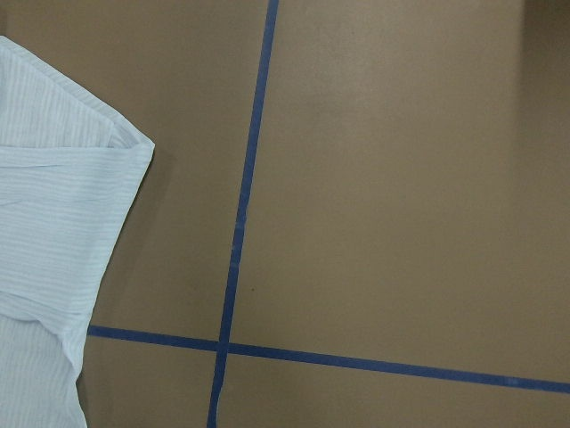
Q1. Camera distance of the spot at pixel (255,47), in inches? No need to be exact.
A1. 16 inches

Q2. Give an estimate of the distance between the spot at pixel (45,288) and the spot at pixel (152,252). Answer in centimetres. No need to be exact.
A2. 10 centimetres

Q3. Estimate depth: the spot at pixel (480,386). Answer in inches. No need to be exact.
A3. 16 inches

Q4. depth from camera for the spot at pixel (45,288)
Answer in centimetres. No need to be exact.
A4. 38 centimetres

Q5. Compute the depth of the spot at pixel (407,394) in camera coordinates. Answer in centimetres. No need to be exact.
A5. 39 centimetres

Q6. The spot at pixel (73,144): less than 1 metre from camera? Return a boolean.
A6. true

